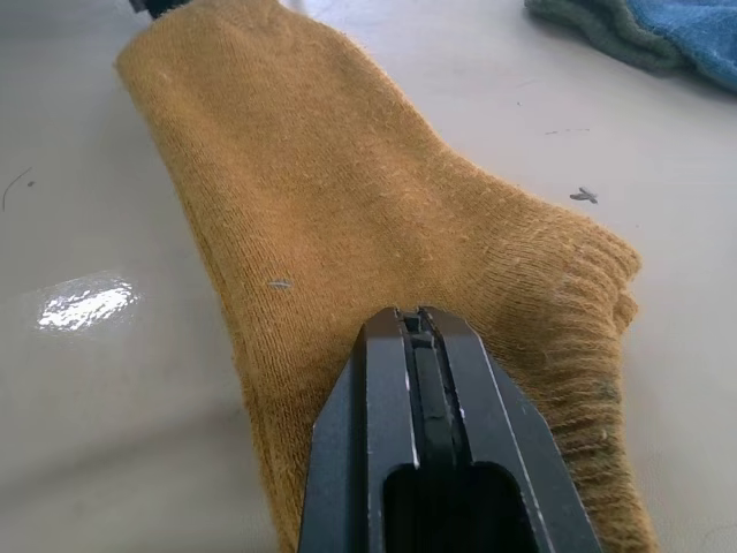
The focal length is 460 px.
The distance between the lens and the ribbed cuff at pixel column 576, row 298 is 89 mm.
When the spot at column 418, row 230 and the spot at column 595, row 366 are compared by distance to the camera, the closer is the spot at column 595, row 366.
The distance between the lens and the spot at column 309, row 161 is 128 mm.
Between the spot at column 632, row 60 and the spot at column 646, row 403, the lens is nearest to the spot at column 646, row 403.
